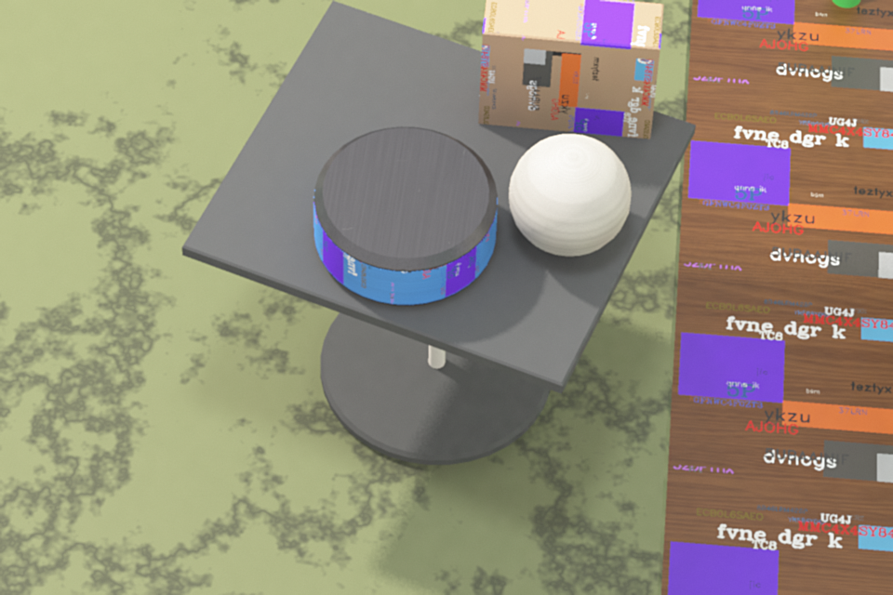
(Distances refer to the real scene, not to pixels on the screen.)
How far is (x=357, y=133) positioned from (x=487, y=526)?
209 mm

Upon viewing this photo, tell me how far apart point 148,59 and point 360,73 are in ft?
0.780

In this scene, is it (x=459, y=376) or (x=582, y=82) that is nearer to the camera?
(x=582, y=82)

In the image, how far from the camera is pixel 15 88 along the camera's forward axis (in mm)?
1860

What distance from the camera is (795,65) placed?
3088 mm

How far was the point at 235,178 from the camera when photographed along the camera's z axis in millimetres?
1631

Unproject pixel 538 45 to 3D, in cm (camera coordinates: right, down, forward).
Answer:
(4.3, -11.8, 160.3)

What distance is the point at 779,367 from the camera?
9.472 ft

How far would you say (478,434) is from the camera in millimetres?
1722

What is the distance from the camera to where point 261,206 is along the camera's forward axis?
1621mm

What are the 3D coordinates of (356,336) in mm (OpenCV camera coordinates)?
(-46, 20, 1756)

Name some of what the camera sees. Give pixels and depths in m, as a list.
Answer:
- box (570, 65): 1.613 m
- can (405, 216): 1.575 m

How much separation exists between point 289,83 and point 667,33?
12.00 inches

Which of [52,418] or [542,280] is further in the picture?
[52,418]

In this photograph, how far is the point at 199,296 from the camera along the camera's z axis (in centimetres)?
177.9

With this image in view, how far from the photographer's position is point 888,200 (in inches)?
118.02

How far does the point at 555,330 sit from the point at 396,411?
6.74 inches

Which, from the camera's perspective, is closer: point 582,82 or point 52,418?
point 582,82
